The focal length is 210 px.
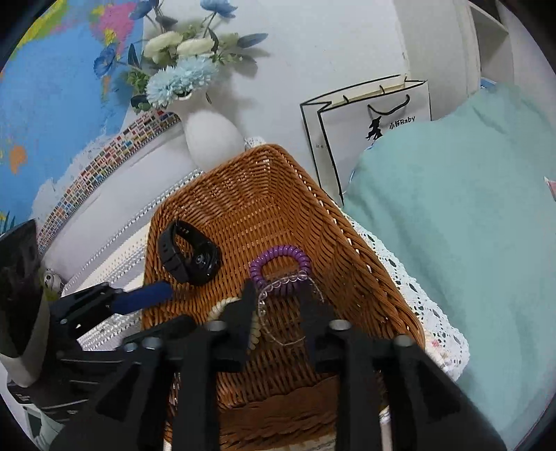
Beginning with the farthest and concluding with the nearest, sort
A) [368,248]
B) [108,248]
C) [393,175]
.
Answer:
[108,248], [393,175], [368,248]

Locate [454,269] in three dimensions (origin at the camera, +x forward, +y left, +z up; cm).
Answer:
(14.3, -16.2, -3.6)

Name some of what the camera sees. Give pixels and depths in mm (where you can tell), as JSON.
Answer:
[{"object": "clear beaded bracelet", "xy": [281, 288]}, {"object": "fluffy teal blanket", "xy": [452, 226], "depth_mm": 158}, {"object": "black wristband watch", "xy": [189, 255]}]

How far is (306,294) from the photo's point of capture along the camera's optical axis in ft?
0.332

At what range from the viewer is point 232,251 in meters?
0.228

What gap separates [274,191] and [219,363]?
229mm

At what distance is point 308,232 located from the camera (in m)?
0.185

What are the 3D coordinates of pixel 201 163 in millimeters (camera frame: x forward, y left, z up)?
(329, 127, 113)

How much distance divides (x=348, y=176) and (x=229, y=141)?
267mm

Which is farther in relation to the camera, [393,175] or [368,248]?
[393,175]

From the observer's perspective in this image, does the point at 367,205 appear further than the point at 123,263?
No

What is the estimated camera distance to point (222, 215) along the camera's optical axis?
28.4 centimetres

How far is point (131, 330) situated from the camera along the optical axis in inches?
9.03

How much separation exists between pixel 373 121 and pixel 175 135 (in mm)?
410

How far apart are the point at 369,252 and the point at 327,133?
310mm

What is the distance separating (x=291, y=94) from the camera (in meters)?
0.389

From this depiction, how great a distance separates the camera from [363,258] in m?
0.125

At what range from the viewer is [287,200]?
226mm
